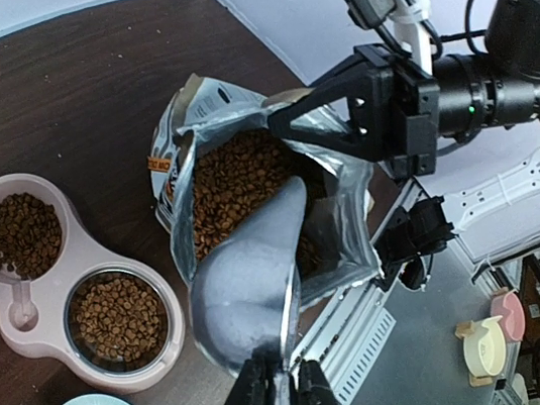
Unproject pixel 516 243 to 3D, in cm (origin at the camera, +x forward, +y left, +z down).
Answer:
(63.8, -56.7, 9.8)

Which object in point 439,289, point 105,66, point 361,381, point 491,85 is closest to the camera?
point 491,85

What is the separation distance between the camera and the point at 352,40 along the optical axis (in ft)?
2.151

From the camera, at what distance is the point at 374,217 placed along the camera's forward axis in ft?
2.090

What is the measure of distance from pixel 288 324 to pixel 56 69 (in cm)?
56.4

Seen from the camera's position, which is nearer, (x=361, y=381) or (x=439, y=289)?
(x=361, y=381)

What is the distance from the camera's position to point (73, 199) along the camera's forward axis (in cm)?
39.1

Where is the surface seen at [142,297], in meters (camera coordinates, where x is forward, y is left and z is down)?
(0.358, 0.145, 0.108)

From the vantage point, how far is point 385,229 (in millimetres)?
624

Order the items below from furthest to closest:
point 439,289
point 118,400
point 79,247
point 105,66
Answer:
point 439,289, point 105,66, point 79,247, point 118,400

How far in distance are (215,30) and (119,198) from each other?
0.446m

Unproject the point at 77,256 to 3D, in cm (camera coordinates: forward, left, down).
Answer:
(32.3, 20.7, 5.8)

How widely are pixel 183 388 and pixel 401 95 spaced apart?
380 mm

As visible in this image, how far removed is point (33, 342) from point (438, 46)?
419mm

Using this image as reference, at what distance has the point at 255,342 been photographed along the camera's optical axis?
3.58 inches

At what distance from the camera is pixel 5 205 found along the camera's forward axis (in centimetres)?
31.7

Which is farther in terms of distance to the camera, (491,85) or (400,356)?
(400,356)

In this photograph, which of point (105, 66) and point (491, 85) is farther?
point (105, 66)

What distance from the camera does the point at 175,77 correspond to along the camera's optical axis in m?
0.558

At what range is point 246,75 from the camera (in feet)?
2.118

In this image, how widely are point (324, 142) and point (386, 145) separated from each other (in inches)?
1.65

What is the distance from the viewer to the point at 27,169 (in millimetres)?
373

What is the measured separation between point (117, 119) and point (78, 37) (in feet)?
0.672
